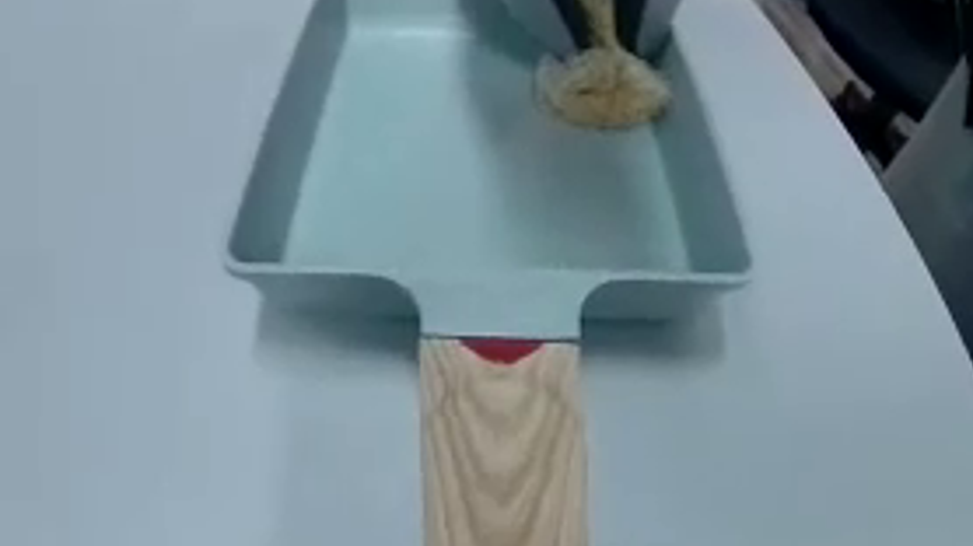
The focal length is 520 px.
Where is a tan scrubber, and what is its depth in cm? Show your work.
Location: (600, 89)
Edge pixels: (535, 86), (616, 45)
Apparent size = √((616 - 535)² + (86 - 45)²) = 91 px
Physical size ≈ 3.9 cm
Depth = focal length · physical size / apparent size = 520 · 3.9 / 91 = 22.3 cm
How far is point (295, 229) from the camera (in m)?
0.19
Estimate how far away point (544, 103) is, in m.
0.23
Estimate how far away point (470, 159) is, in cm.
21.2
